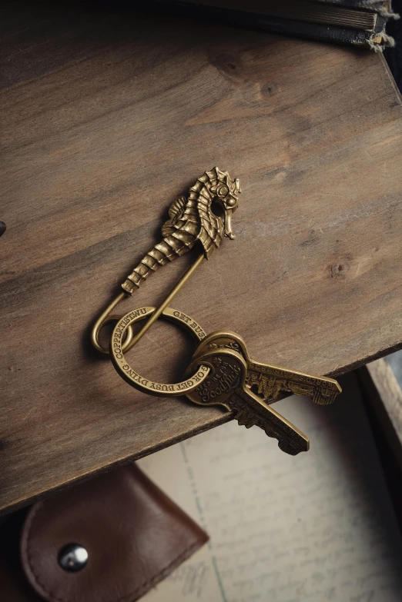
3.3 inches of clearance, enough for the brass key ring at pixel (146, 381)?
Yep.

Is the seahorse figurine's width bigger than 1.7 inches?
Nope.

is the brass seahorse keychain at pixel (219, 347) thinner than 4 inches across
Yep.

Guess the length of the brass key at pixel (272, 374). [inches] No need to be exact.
2

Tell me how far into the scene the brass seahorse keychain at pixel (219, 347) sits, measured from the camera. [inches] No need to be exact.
13

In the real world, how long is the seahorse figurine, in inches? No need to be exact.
2

